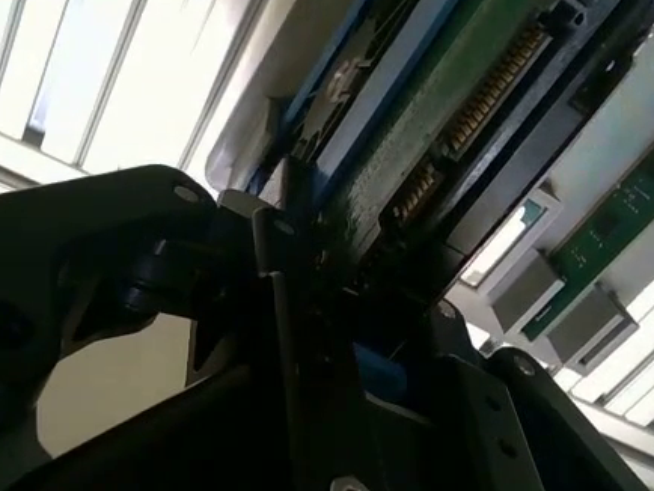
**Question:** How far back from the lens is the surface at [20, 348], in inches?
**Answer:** 2.6

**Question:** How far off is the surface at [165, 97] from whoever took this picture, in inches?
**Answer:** 9.7

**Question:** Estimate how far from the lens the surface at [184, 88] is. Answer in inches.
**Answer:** 9.6

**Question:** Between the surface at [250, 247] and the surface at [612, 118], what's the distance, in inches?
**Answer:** 7.4

